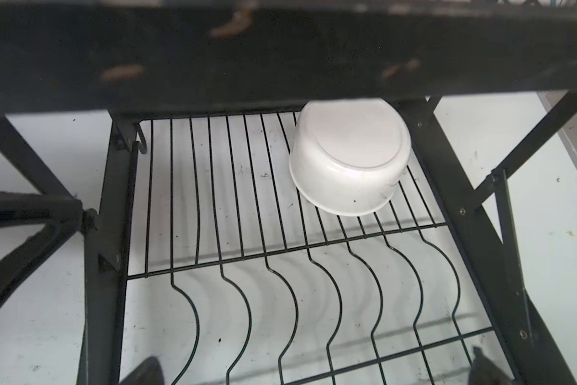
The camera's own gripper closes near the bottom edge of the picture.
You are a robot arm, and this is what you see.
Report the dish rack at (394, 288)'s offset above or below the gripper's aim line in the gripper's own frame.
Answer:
Down by 11.1 centimetres.
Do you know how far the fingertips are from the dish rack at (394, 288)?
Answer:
19.8 centimetres.
